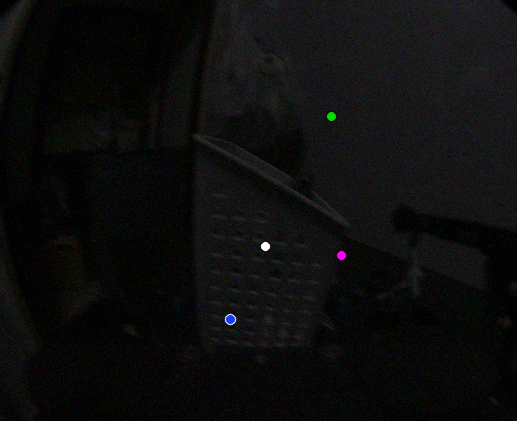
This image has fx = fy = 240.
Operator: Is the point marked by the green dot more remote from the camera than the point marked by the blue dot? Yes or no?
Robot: Yes
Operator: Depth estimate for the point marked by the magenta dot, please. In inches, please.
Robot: 17.0 inches
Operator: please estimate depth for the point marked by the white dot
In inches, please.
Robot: 4.0 inches
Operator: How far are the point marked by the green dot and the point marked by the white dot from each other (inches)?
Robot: 20.9 inches
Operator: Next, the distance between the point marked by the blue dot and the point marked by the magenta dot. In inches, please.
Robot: 14.2 inches
